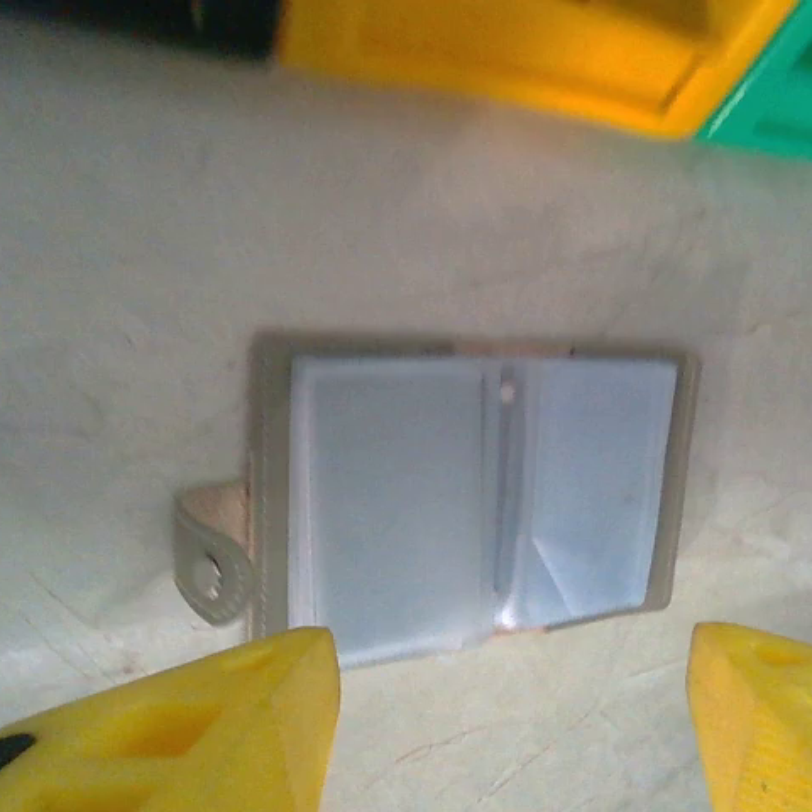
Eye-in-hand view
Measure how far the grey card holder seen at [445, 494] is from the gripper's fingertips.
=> roughly 11.8 centimetres
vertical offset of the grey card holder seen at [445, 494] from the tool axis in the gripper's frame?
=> down: 4.3 centimetres
